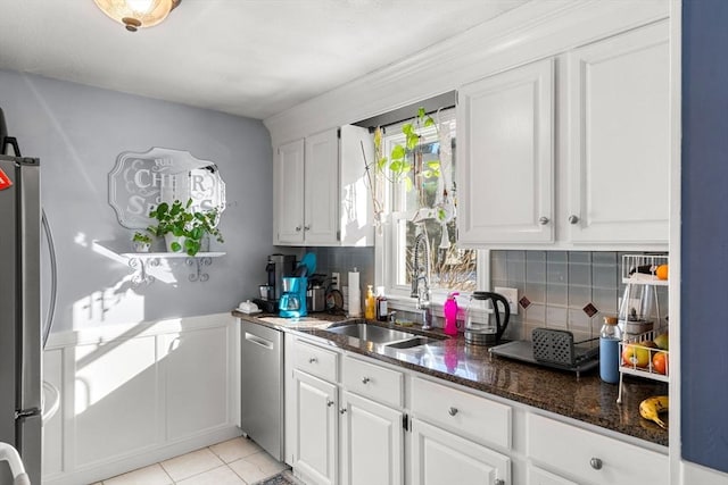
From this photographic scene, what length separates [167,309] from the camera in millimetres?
2906

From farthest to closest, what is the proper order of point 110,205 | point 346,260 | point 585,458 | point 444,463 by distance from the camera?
1. point 346,260
2. point 110,205
3. point 444,463
4. point 585,458

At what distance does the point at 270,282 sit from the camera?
3160 millimetres

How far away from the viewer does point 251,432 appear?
3.00 m

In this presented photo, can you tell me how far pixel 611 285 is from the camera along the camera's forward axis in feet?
6.07

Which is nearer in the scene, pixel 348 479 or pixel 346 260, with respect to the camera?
pixel 348 479

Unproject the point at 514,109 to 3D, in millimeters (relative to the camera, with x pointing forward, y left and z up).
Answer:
(1842, -620, 547)

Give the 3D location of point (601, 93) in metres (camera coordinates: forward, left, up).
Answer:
(1.59, -0.84, 0.53)

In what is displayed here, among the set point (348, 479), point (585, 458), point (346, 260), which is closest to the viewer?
point (585, 458)

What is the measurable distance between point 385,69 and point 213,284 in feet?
5.98

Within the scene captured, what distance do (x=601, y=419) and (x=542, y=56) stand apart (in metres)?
1.33

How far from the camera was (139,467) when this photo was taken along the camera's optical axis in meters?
2.76

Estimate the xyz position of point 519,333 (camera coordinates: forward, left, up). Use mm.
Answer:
(2180, -755, -443)

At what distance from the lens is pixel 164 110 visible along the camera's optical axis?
9.53 ft

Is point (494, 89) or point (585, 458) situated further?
point (494, 89)

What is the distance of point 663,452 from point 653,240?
0.66 meters

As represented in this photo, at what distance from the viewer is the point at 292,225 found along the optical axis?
10.5ft

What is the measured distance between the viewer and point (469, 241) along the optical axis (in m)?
2.03

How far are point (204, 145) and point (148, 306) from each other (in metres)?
1.12

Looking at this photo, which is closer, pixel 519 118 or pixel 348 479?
pixel 519 118

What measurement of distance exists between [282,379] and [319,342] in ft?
1.60

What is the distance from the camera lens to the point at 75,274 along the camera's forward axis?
2.56 metres

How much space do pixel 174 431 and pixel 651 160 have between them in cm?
300
